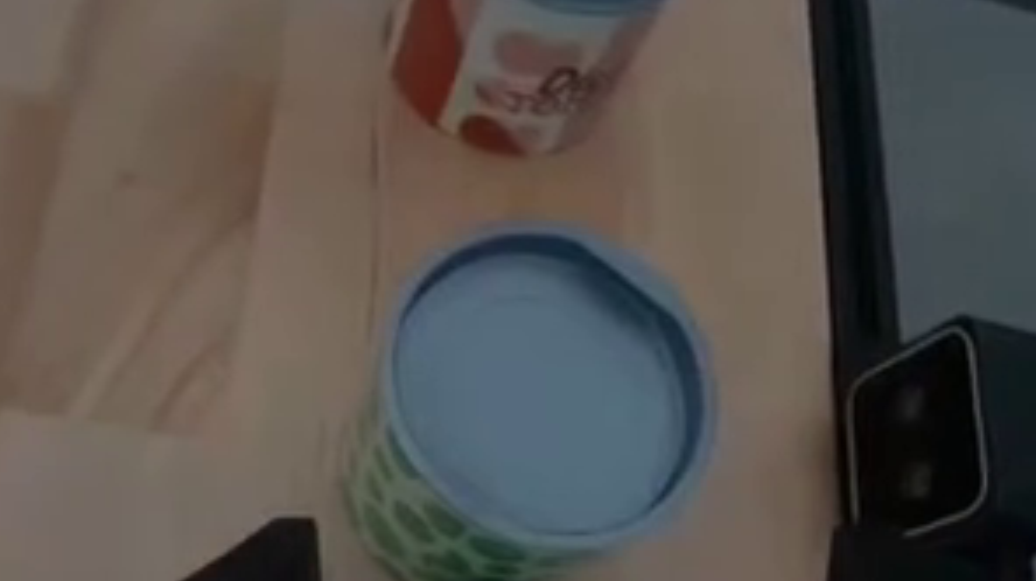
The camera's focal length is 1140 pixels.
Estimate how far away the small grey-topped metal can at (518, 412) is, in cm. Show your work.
Actual size ≈ 6.1 cm
Opposite edges: (440, 256), (589, 554)
Size in the image = √((589 − 440)² + (554 − 256)²) = 333 px
Distance = focal length × actual size / size in the image = 1140 × 6.1 / 333 = 20.9 cm
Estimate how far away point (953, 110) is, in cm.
149.2
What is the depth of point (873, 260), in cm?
30.8
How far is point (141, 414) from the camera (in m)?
0.242
